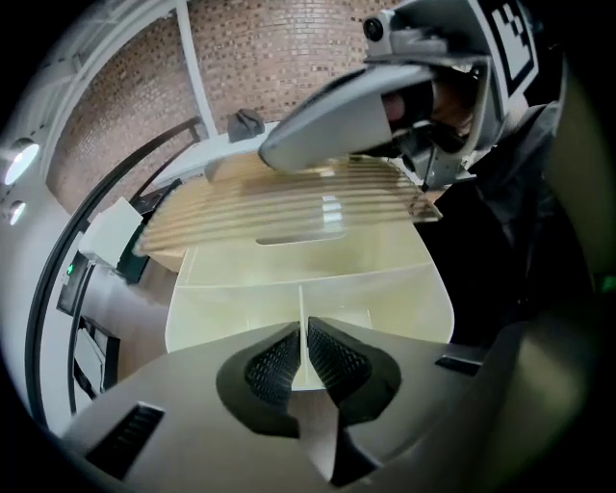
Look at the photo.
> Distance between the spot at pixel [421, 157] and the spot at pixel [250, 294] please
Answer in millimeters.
161
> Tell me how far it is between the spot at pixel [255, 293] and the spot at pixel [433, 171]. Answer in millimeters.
163
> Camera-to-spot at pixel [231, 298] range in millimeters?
104
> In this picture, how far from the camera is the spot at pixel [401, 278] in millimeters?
102
